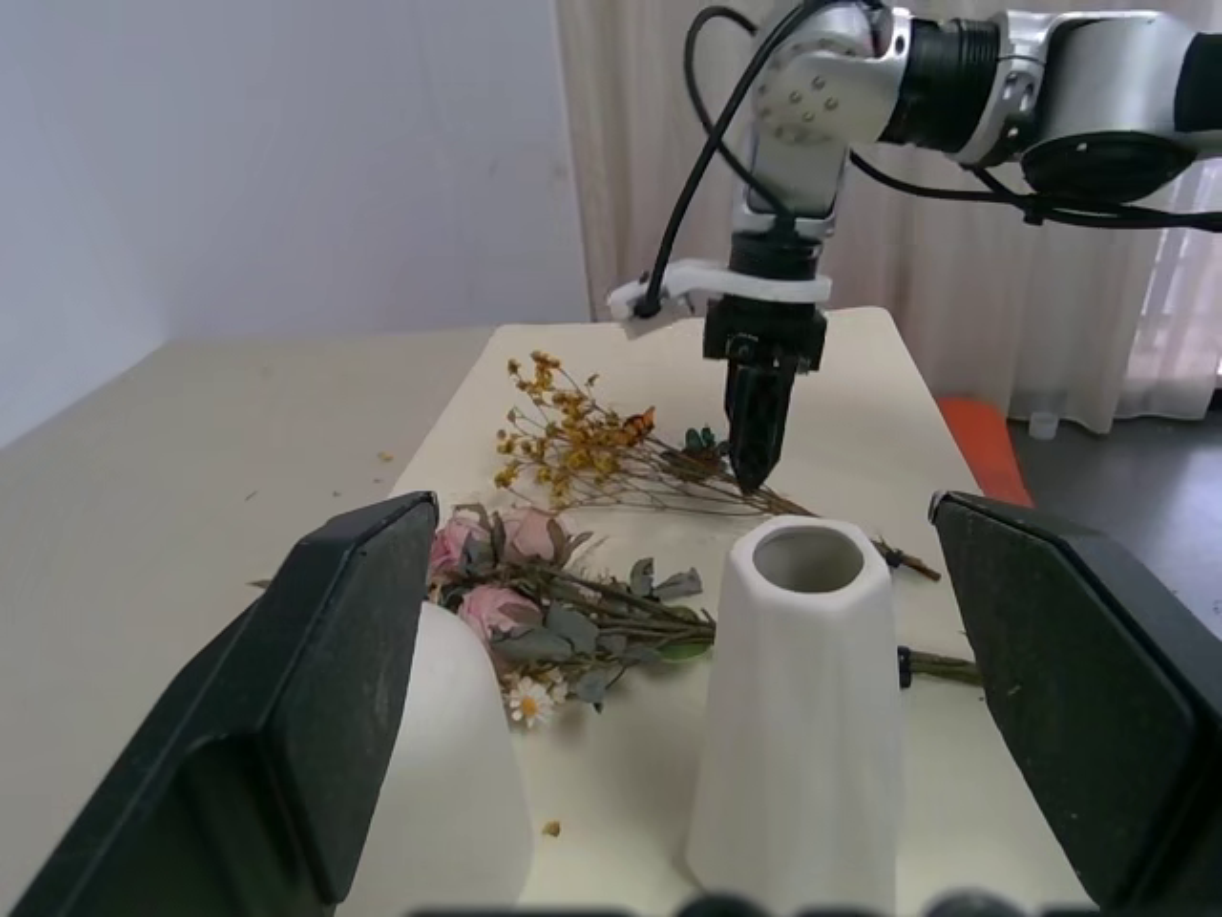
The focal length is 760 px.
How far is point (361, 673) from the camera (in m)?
0.073
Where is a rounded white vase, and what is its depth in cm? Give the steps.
Location: (799, 788)
Edges: (707, 710), (900, 722)
Span in pixels = sqrt((900 - 707)^2 + (722 - 710)^2) = 193 px
Actual span: about 5.5 cm
Depth = focal length * actual span / span in pixels = 760 * 5.5 / 193 = 21.7 cm
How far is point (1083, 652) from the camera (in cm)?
6.9
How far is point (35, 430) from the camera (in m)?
0.670
